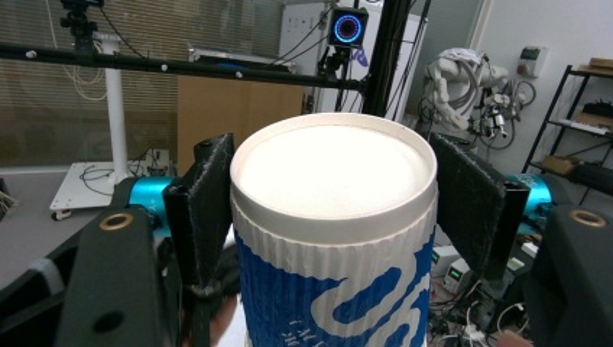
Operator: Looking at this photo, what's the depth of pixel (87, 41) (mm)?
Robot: Approx. 891 millimeters
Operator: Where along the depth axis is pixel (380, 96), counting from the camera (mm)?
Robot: Approx. 1330 millimeters
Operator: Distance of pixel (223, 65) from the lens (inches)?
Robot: Approx. 44.2 inches
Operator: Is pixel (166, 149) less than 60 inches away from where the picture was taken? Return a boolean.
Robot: False
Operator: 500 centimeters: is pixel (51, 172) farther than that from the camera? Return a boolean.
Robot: False
